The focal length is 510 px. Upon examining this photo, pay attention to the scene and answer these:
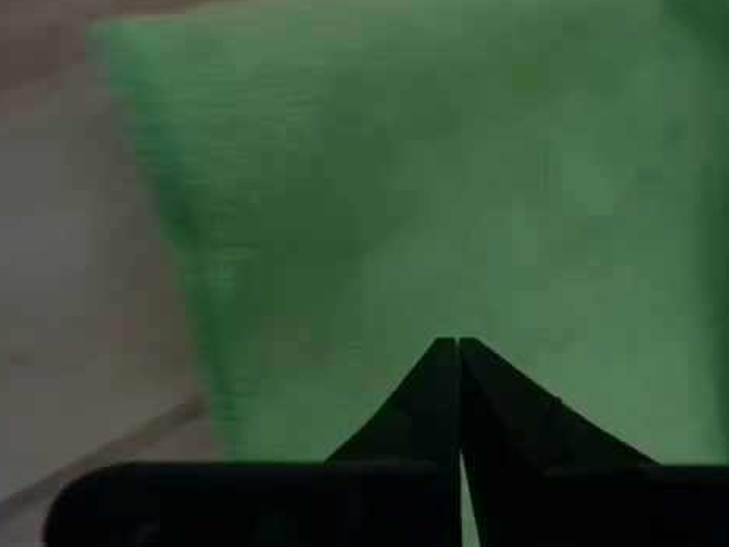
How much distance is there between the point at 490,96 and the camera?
0.396ft

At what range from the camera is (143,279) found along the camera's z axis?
0.345 ft

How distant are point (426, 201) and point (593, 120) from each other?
54 mm

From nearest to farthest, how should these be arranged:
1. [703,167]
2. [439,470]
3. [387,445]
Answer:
[439,470] → [387,445] → [703,167]

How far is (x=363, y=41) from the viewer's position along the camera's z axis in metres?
0.109

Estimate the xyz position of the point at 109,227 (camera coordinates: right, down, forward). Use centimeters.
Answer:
(-4.8, -0.9, 10.2)

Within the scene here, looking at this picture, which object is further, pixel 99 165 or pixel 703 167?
pixel 703 167

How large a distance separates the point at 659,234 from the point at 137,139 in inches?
5.51

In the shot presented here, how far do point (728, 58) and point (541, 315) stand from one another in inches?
3.80

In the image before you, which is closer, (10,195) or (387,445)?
(387,445)

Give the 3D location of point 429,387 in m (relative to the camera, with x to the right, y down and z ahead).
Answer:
(0.010, 0.018, 0.079)

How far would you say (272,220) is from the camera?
10.9 centimetres

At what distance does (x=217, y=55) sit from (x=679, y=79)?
0.125 m

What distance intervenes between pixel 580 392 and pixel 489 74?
9.3 cm

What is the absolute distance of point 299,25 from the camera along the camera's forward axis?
10.6cm

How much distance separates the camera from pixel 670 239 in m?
0.147

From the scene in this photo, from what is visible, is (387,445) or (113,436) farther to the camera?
(113,436)

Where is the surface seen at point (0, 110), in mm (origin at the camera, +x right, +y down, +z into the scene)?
(-63, -28, 94)

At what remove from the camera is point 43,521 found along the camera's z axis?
4.21 inches

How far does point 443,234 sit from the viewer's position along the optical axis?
4.83 inches

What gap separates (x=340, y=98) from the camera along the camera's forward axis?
0.110 meters

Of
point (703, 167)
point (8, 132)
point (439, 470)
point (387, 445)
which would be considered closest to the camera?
point (439, 470)

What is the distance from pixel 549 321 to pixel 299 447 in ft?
0.241
